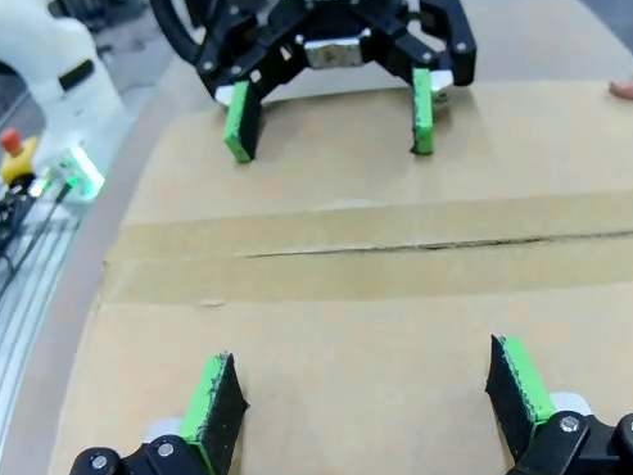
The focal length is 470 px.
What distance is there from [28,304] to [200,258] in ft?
1.660

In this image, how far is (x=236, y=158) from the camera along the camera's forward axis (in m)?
0.233

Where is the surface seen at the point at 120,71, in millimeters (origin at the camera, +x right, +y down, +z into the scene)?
(-1320, -1110, 2817)

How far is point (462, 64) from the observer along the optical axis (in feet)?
0.702

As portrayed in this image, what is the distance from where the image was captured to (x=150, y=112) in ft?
1.695

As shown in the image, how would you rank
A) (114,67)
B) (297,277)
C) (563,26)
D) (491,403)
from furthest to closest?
(114,67) > (563,26) > (297,277) > (491,403)

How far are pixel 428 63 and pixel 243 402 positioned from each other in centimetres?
17.2

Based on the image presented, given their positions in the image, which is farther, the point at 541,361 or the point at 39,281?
the point at 39,281

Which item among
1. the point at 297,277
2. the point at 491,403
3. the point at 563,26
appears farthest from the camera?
the point at 563,26

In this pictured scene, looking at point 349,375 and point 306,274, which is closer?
point 349,375

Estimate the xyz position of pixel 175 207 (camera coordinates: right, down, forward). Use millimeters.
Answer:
(-68, -15, 218)

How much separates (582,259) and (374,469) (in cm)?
10.4

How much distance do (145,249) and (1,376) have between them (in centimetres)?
45.6

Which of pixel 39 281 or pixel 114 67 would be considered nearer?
pixel 39 281

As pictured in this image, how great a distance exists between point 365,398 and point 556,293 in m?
0.075

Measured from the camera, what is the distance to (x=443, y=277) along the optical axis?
159 millimetres

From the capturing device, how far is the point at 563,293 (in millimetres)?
145

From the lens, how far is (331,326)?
0.155 meters

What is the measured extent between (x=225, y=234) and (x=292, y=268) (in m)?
0.040

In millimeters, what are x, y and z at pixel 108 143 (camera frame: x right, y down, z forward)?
(-300, -136, 621)

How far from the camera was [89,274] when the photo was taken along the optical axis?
0.363 meters

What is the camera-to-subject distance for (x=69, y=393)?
0.153 metres

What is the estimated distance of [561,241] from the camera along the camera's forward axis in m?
0.159
